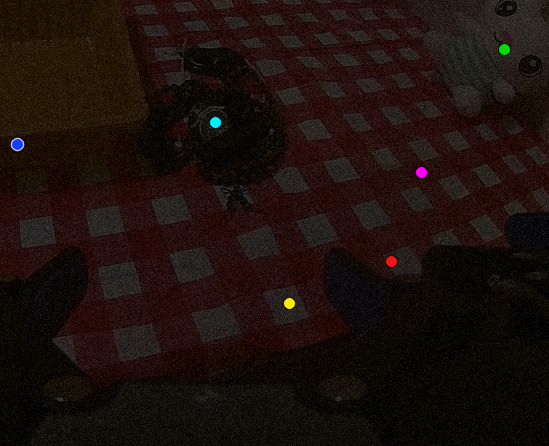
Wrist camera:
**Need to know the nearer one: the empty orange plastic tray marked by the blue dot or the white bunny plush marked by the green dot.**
Between the empty orange plastic tray marked by the blue dot and the white bunny plush marked by the green dot, the lens is nearest to the empty orange plastic tray.

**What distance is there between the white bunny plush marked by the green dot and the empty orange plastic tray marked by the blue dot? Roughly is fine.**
Taking depth into account, the white bunny plush marked by the green dot and the empty orange plastic tray marked by the blue dot are 515 mm apart.

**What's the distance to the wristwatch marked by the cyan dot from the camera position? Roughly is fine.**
The z-distance from the camera to the wristwatch marked by the cyan dot is 413 mm.

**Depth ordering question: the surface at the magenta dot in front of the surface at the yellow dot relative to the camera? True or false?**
false

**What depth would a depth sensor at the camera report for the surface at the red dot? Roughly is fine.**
The distance between the lens and the surface at the red dot is 385 mm.

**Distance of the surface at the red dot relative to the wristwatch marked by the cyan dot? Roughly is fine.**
The real-world distance between the wristwatch marked by the cyan dot and the surface at the red dot is approximately 197 mm.

